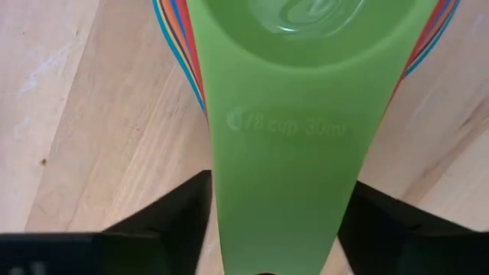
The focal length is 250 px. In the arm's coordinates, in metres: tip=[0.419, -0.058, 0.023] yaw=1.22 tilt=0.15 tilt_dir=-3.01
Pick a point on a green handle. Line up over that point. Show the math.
Green handle: at (283, 176)
Where the gripper would land: (269, 182)
Error right in the image ≈ 0.003 m
Error up in the image ≈ 0.018 m
Image right, in the arm's axes = (cos(yaw), sin(yaw)) = (cos(1.22), sin(1.22)) = (0.344, 0.939)
Image up, in the arm's axes = (-sin(yaw), cos(yaw)) = (-0.939, 0.344)
Move = error right · image right + error up · image up = 0.003 · (0.344, 0.939) + 0.018 · (-0.939, 0.344) = (-0.016, 0.009) m
Goal = tip + move = (0.419, -0.058) + (-0.016, 0.009) = (0.403, -0.049) m
Distance to move = √((-0.016)² + 0.009²) = 0.018 m
Lined up already (within 0.02 m)? 0.018 < 0.02, so yes
